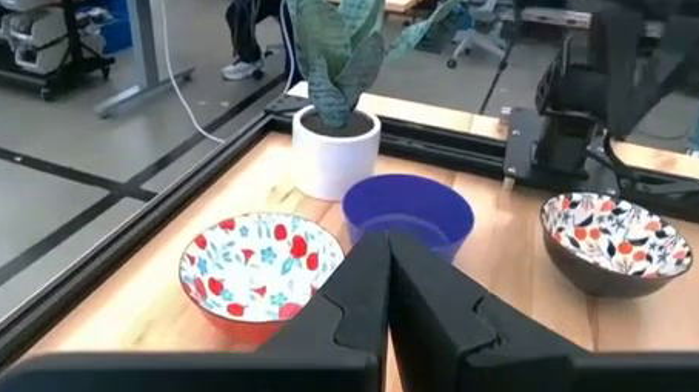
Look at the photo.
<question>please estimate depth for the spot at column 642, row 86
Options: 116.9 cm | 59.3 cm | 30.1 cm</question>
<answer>30.1 cm</answer>
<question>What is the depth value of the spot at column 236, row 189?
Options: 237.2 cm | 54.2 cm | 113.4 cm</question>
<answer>54.2 cm</answer>
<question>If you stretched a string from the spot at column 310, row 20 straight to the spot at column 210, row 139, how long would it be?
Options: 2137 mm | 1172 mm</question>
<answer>2137 mm</answer>
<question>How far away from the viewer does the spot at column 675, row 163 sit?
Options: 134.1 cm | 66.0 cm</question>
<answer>66.0 cm</answer>
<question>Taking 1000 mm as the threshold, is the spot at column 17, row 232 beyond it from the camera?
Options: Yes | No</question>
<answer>Yes</answer>
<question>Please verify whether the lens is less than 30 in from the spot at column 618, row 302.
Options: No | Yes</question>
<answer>Yes</answer>
